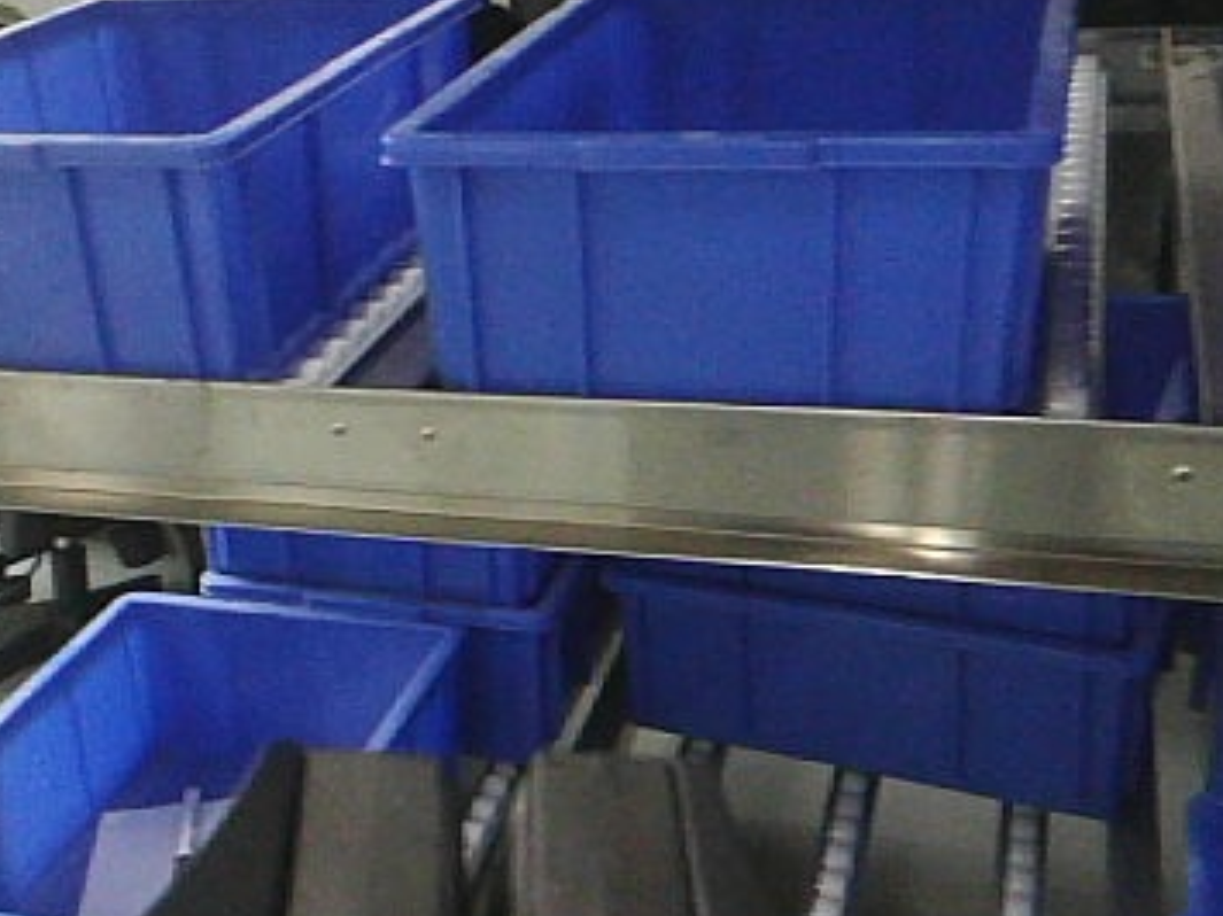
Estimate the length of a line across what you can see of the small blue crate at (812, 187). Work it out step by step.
True size ≈ 32.7 cm
Edge pixels: (415, 187), (1045, 187)
Size in pixels = 1045 - 415 = 630 px
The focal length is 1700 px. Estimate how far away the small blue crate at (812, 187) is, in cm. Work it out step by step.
Depth = focal length × true size / size in pixels = 1700 × 32.7 / 630 = 88.2 cm
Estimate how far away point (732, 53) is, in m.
1.303
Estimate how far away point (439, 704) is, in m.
1.459
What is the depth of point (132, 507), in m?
1.054
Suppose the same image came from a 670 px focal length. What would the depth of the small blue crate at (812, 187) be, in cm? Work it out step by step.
Depth = focal length × true size / size in pixels = 670 × 32.7 / 630 = 34.8 cm
